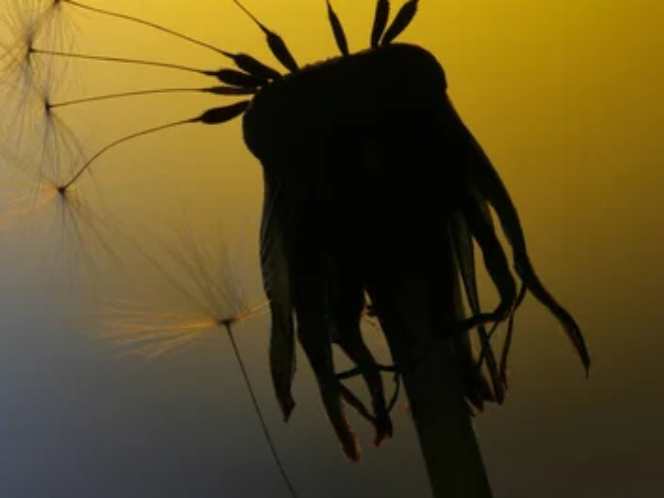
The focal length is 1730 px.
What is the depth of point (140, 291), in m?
0.09
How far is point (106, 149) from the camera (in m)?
0.09
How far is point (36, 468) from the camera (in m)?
0.09
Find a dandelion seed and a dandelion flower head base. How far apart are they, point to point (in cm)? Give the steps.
Dandelion seed: at (197, 321), depth ≈ 8.8 cm
Dandelion flower head base: at (383, 229), depth ≈ 7.5 cm
Offset in the image plane ≈ 1.0 cm
Depth offset = 8.8 - 7.5 = 1.3 cm
Total distance = √(offset in the image plane² + depth offset²) = √(1.0² + 1.3²) = 1.6 cm
